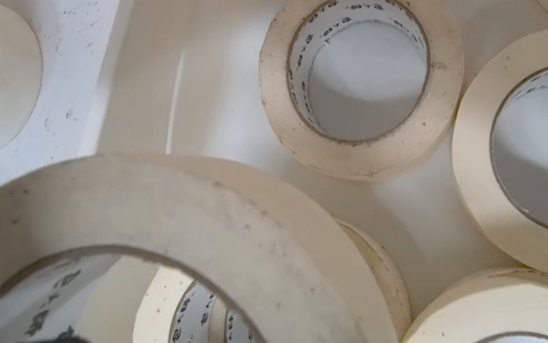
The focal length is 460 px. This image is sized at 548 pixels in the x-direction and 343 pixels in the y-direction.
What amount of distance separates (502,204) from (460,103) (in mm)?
53

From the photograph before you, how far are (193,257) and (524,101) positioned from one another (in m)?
0.237

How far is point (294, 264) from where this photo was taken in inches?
3.18

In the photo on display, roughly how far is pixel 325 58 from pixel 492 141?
11.7cm

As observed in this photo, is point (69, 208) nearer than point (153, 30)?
Yes

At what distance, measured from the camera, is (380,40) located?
0.938ft

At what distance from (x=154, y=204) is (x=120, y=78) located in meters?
0.173

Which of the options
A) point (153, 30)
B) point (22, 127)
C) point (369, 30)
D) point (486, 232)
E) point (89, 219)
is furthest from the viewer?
point (22, 127)

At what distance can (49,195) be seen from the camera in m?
0.096

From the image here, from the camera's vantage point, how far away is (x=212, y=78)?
1.010 feet

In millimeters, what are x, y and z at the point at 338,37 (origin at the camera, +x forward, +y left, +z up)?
(294, -44, 81)

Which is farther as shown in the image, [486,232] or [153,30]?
[153,30]

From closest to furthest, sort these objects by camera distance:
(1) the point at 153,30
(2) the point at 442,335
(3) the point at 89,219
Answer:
(3) the point at 89,219, (2) the point at 442,335, (1) the point at 153,30

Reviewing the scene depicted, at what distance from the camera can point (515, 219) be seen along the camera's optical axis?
0.219 metres

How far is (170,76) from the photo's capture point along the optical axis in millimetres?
275

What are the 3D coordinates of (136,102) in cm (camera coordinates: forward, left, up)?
(25.9, 7.1, 3.5)

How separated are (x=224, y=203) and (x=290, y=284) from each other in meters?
0.018

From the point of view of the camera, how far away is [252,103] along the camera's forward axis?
0.306 m

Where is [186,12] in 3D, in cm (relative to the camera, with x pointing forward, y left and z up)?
(27.3, 4.8, 8.6)

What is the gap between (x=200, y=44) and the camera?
0.290 metres

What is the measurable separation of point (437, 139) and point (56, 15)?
0.965ft

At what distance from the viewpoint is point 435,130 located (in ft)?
0.771

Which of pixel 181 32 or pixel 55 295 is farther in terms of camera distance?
pixel 181 32
